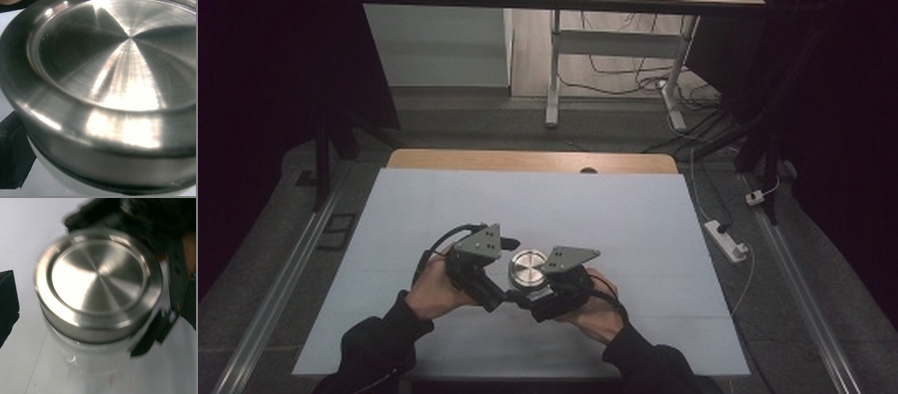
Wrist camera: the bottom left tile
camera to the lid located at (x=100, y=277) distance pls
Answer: About 9.9 cm.
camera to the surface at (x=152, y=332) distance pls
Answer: About 11.9 cm.
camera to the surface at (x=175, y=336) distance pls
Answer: About 23.8 cm.
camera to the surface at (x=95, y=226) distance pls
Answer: About 14.5 cm.
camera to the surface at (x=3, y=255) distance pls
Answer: About 30.7 cm.
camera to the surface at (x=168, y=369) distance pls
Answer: About 21.6 cm.
